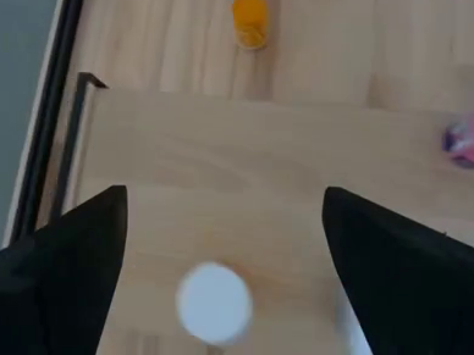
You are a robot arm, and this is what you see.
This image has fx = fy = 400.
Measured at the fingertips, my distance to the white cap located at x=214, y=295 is 0.151 m.
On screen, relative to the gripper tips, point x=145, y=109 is higher.
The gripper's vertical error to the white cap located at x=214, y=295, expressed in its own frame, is 0.116 m down.
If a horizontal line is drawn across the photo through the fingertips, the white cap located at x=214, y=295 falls below it.
